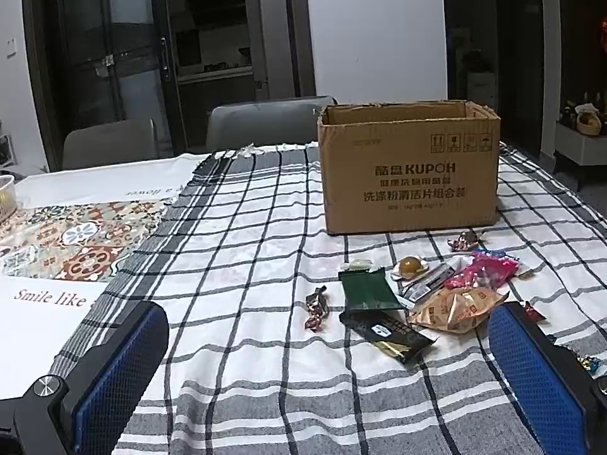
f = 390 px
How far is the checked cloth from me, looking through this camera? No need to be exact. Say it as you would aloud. twenty-five centimetres
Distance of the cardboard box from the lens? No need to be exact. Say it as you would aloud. forty-eight centimetres
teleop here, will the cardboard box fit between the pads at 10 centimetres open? no
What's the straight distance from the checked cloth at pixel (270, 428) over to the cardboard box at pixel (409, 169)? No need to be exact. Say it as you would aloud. thirty-four centimetres
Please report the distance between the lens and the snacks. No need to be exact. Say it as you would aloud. thirty-eight centimetres
